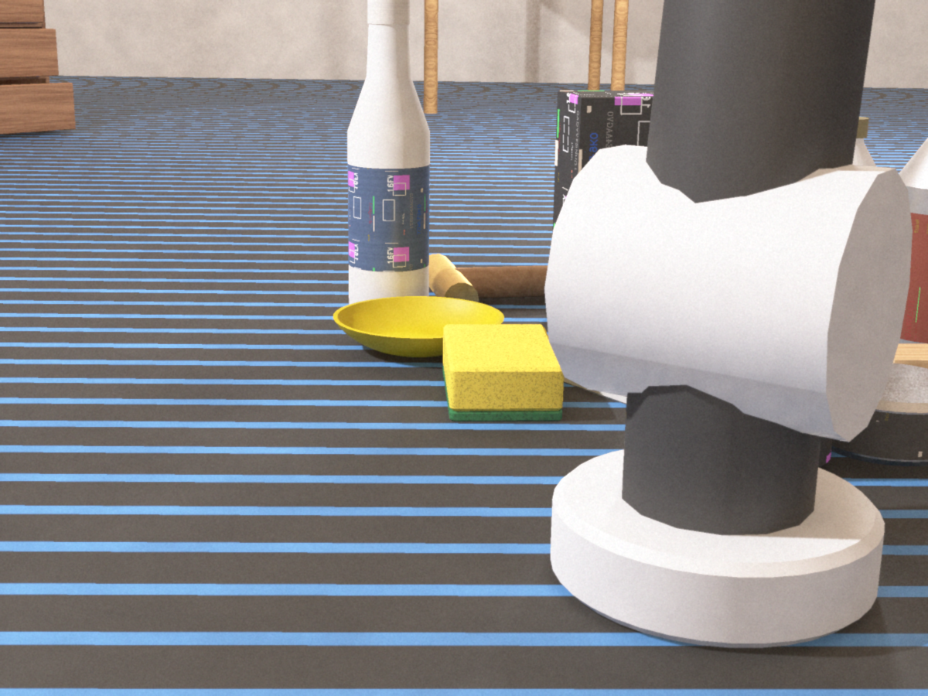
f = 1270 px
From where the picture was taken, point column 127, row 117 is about 238 centimetres away.
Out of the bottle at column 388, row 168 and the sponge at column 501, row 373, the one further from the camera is the bottle.
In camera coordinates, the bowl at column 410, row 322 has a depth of 91 centimetres.
